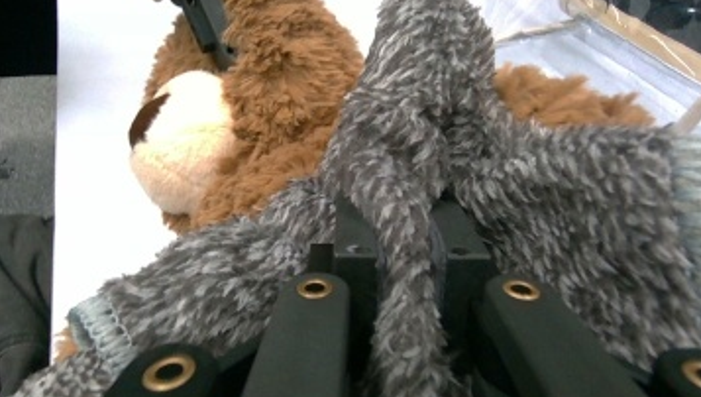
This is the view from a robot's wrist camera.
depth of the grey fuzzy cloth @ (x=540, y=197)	3.3 in
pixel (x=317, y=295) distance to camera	2.6 in
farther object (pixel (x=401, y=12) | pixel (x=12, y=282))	pixel (x=12, y=282)
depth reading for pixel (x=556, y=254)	3.3 in
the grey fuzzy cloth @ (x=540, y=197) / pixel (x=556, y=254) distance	0.5 in
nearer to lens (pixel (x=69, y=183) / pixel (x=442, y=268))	pixel (x=442, y=268)
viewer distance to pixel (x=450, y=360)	3.0 in
